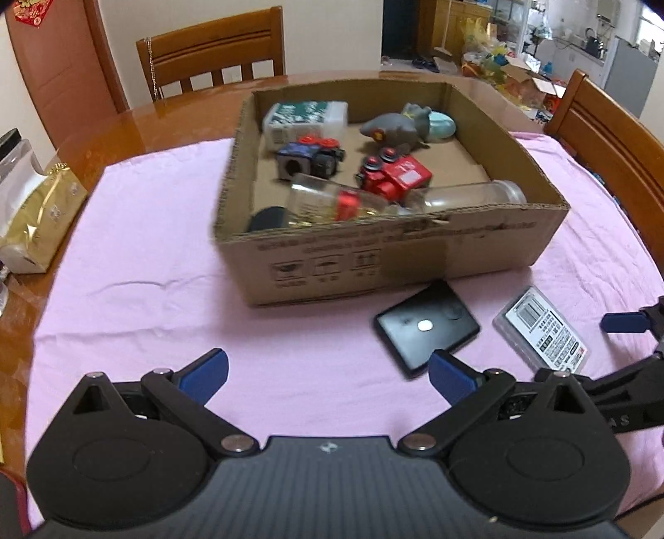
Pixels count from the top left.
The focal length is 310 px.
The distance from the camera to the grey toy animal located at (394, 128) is 26.5 centimetres.
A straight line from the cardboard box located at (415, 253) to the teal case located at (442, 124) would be 21.6 centimetres long.
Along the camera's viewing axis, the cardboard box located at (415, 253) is 19.2 centimetres out.
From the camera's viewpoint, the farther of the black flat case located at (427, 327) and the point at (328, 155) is the point at (328, 155).
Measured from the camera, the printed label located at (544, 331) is 19.3 centimetres away.
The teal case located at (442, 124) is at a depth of 31.1 centimetres.
